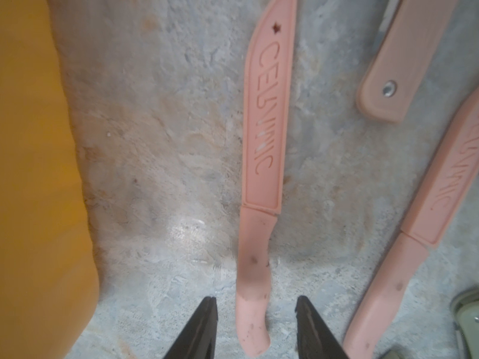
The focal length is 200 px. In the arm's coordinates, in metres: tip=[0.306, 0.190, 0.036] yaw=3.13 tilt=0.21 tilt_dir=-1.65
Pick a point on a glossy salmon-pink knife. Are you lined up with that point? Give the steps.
Glossy salmon-pink knife: pixel (270, 53)
Going straight down, the gripper lands at: (256, 289)
Offset right in the picture: about 0.005 m
Offset up in the picture: about 0.103 m
Picture right, in the arm's axes = (cos(yaw), sin(yaw)) = (cos(3.13), sin(3.13)) = (-1.000, 0.012)
Picture up, in the arm's axes = (-sin(yaw), cos(yaw)) = (-0.012, -1.000)
Move = offset right * picture right + offset up * picture up = 0.005 * (-1.000, 0.012) + 0.103 * (-0.012, -1.000) = (-0.006, -0.103) m
New position = tip + move = (0.306, 0.190) + (-0.006, -0.103) = (0.300, 0.087) m
Length of the move = sqrt((-0.006)^2 + (-0.103)^2) = 0.103 m
Lined up (within 0.02 m)? 0.103 >= 0.02, so no
